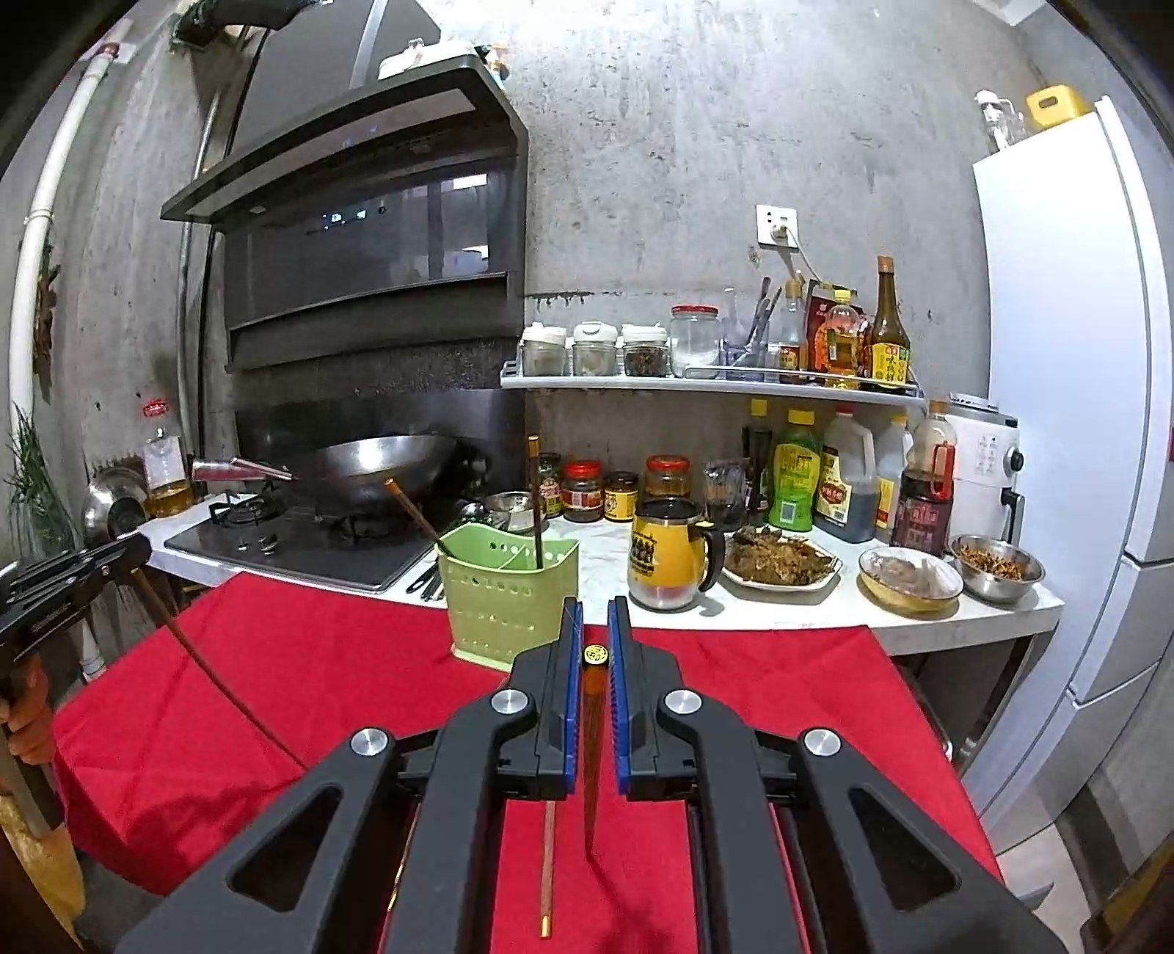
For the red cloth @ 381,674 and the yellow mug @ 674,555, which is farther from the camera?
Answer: yellow mug
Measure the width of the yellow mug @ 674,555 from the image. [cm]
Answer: 11.8
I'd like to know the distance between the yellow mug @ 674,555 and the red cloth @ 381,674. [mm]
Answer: 371
